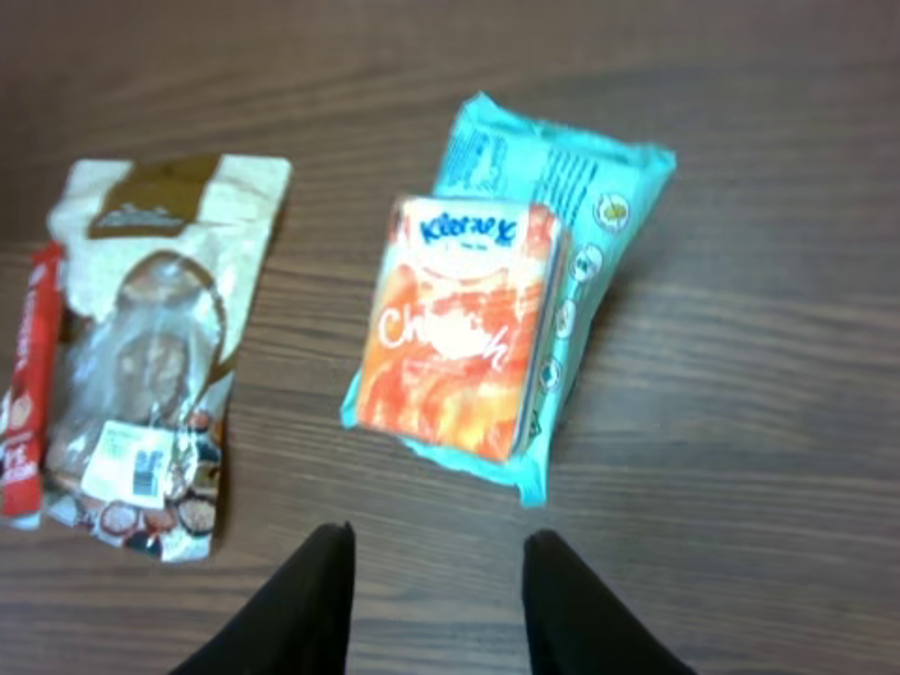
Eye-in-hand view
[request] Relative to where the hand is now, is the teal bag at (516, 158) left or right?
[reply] The teal bag? right.
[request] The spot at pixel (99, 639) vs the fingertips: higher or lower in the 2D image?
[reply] In the 2D image, the spot at pixel (99, 639) appears lower than the fingertips.
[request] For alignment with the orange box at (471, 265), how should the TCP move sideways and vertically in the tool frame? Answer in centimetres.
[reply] The offset is 0.8 cm to the right and 1.5 cm up.
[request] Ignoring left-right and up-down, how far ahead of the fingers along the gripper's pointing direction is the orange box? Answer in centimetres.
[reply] I'd say 10.2 cm.
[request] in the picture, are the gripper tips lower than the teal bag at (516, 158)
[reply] Yes.
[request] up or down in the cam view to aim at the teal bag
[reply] Head up to aim at the teal bag.
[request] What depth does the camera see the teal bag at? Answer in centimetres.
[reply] The camera is 20.6 cm from the teal bag.
